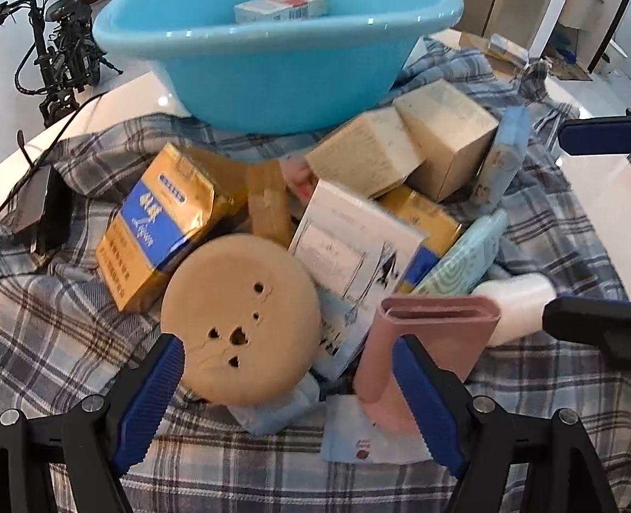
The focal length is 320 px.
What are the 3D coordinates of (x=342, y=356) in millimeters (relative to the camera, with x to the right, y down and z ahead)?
(14, 49, 152)

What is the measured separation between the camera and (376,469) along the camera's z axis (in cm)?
15.5

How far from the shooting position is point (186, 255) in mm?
153

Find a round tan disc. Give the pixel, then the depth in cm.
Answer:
[242,317], 13.9 cm

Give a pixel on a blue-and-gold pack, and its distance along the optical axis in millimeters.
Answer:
[158, 222], 153 millimeters

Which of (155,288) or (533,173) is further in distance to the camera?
(533,173)

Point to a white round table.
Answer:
(604, 212)

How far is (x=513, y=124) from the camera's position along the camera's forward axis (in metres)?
0.163

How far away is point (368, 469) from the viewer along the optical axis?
15.5cm

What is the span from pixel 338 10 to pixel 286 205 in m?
0.290

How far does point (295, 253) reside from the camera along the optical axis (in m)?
0.155

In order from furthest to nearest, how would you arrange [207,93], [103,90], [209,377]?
[103,90] → [207,93] → [209,377]

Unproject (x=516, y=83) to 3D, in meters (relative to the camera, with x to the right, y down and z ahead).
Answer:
(0.250, -0.206, 0.296)

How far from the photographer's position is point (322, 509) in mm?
147

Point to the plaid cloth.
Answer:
(237, 490)

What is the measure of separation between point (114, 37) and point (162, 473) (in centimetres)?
26.3

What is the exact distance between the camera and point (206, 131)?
0.802ft

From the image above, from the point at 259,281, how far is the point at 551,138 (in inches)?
13.65

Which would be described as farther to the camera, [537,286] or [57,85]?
[57,85]

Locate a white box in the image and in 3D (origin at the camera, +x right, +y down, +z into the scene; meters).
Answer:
[352, 254], at (0.016, -0.001, 0.142)

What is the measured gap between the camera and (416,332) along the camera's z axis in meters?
0.124

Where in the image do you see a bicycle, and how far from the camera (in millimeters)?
(63, 49), 826 millimeters
